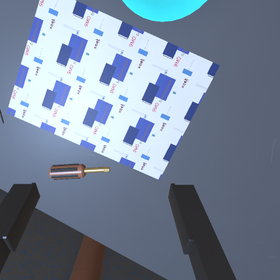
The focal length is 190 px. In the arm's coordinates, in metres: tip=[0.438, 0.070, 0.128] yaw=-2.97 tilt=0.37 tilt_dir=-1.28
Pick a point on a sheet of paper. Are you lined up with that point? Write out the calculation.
Sheet of paper: at (107, 84)
Going straight down, the gripper lands at: (119, 132)
Error right in the picture: about -0.020 m
Error up in the picture: about 0.081 m
Picture right, in the arm's axes = (cos(yaw), sin(yaw)) = (cos(-2.97), sin(-2.97)) = (-0.985, -0.171)
Picture up, in the arm's axes = (-sin(yaw), cos(yaw)) = (0.171, -0.985)
Move = error right * picture right + error up * picture up = -0.020 * (-0.985, -0.171) + 0.081 * (0.171, -0.985) = (0.034, -0.076) m
Target = tip + move = (0.438, 0.070) + (0.034, -0.076) = (0.472, -0.006) m
Distance to move = sqrt(0.034^2 + (-0.076)^2) = 0.083 m
Lined up (within 0.02 m)? 0.083 >= 0.02, so no
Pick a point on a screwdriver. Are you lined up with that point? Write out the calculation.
Screwdriver: at (73, 171)
Going straight down, the gripper lands at: (119, 132)
Error right in the picture: about -0.078 m
Error up in the picture: about -0.064 m
Picture right, in the arm's axes = (cos(yaw), sin(yaw)) = (cos(-2.97), sin(-2.97)) = (-0.985, -0.171)
Picture up, in the arm's axes = (-sin(yaw), cos(yaw)) = (0.171, -0.985)
Move = error right * picture right + error up * picture up = -0.078 * (-0.985, -0.171) + (-0.064) * (0.171, -0.985) = (0.066, 0.076) m
Target = tip + move = (0.438, 0.070) + (0.066, 0.076) = (0.504, 0.146) m
Distance to move = sqrt(0.066^2 + 0.076^2) = 0.101 m
Lined up (within 0.02 m)? 0.101 >= 0.02, so no
